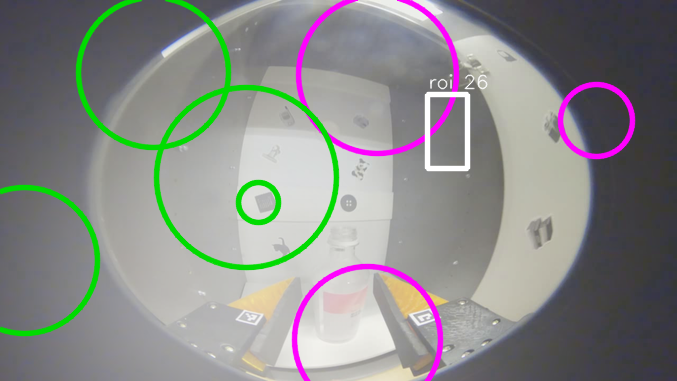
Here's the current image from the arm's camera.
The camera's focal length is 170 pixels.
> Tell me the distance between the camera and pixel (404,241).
0.356m.
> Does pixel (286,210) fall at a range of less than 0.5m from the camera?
Yes.
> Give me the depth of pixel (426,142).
0.306m.
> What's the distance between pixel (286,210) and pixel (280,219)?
0.024m.
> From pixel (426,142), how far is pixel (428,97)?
0.124m.
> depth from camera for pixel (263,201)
0.320m.
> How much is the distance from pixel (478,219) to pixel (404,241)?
0.195m.
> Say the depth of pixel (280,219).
0.330m.
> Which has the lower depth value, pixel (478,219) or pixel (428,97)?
Pixel (478,219).
